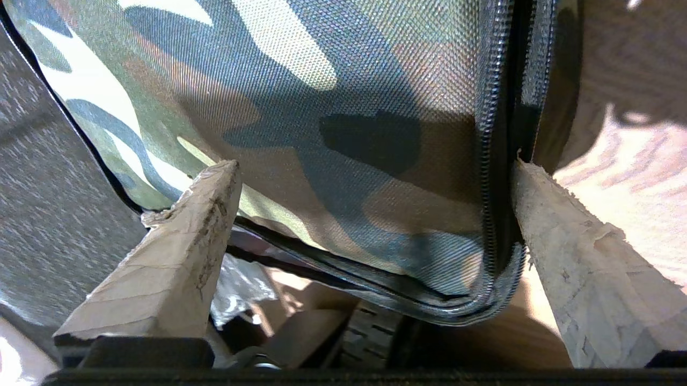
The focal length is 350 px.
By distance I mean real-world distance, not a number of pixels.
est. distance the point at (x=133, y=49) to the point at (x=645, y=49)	11.2 inches
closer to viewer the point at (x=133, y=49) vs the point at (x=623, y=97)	the point at (x=133, y=49)
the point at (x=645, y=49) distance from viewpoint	8.1 inches
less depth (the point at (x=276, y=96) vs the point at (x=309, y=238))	the point at (x=276, y=96)
